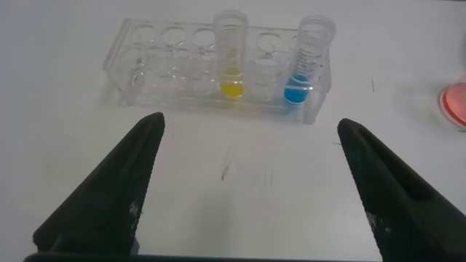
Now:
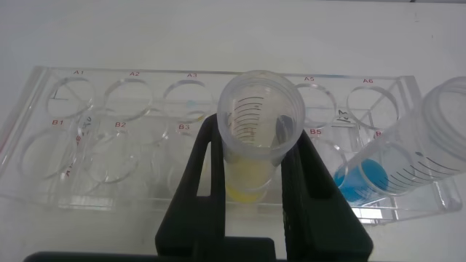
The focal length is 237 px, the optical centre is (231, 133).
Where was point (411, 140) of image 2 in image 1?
[297, 44]
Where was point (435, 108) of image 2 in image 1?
[303, 27]
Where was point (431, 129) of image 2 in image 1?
[300, 36]
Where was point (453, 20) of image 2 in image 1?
[396, 10]
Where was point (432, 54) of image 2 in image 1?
[375, 32]
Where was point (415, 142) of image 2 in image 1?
[298, 44]
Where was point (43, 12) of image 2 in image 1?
out of view
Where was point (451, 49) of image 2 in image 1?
[389, 29]
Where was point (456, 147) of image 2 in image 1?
[307, 41]
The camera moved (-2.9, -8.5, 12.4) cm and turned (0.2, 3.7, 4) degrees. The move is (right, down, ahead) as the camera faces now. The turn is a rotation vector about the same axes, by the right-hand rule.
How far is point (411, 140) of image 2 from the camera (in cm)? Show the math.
Same point in image 1: (297, 44)
Lens distortion: small
Corrected for the turn = (297, 44) rotated by (-0.2, -3.7, -4) degrees = (275, 42)
Shift in x = 275 − 411 = -136 px
Pixels from centre = 275 − 231 = 44 px
Depth = (focal length × move right − pixels from centre × move ahead) ÷ shift = (237 × (-2.9) − 44 × 12.4) ÷ (-136) = (-687.3 − 545.6) ÷ (-136) = -1232.9 ÷ (-136) = 9.1 cm
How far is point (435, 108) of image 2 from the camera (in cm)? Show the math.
Same point in image 1: (303, 27)
Lens distortion: small
Corrected for the turn = (303, 27) rotated by (-0.2, -3.7, -4) degrees = (279, 26)
Shift in x = 279 − 435 = -156 px
Pixels from centre = 279 − 231 = 48 px
Depth = (focal length × move right − pixels from centre × move ahead) ÷ shift = (237 × (-2.9) − 48 × 12.4) ÷ (-156) = (-687.3 − 595.2) ÷ (-156) = -1282.5 ÷ (-156) = 8.2 cm
